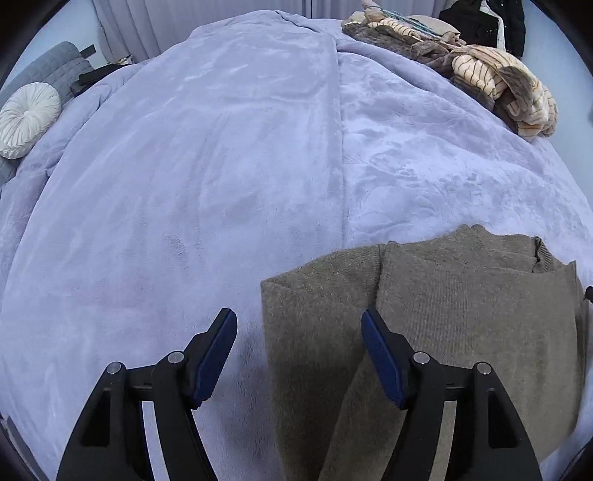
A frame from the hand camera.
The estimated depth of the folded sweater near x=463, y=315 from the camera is 5.6 inches.
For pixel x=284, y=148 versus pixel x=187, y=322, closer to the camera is pixel x=187, y=322.
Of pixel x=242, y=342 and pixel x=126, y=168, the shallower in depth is pixel x=242, y=342.
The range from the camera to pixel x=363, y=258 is 6.5 inches.
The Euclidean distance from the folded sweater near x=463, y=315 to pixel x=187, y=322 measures 8.5 inches.
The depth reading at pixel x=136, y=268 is 6.5 inches.
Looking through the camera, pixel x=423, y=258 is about 6.5 inches away.
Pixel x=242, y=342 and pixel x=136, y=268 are 4.6 inches apart.
